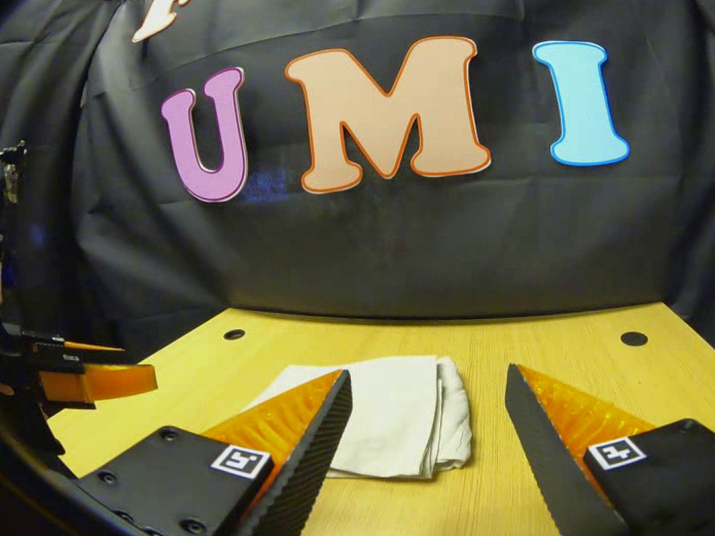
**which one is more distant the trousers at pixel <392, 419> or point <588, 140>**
point <588, 140>

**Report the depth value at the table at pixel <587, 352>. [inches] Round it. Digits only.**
18

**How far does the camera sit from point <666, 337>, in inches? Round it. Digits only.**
16

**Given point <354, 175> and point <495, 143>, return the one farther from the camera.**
point <354, 175>

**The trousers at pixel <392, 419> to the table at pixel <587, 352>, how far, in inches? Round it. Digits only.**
15

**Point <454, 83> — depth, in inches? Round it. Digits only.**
19

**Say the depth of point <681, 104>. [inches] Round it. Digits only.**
13

